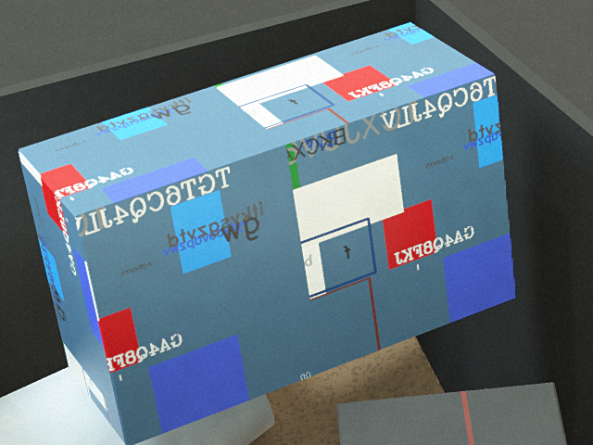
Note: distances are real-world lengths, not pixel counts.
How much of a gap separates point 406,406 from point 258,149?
0.362 feet

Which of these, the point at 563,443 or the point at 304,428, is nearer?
the point at 563,443

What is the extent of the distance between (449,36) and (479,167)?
0.431 ft

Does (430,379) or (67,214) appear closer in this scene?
(67,214)

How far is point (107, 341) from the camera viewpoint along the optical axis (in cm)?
65.6

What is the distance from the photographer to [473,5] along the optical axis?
3203 mm

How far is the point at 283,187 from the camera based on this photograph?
2.176 ft

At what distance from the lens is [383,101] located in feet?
2.219

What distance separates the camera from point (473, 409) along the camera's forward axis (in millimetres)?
679

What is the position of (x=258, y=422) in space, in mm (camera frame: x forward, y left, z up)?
(746, 15, -80)

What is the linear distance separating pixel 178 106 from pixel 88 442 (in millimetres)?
134

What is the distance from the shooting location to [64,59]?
3.084 meters

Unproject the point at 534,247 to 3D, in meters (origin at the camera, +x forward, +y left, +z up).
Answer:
(0.797, -0.101, -0.010)

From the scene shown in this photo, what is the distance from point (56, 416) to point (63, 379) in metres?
0.021

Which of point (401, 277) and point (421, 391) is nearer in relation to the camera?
point (401, 277)

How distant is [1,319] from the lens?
2.697 feet

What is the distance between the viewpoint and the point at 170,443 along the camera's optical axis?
2.379 feet
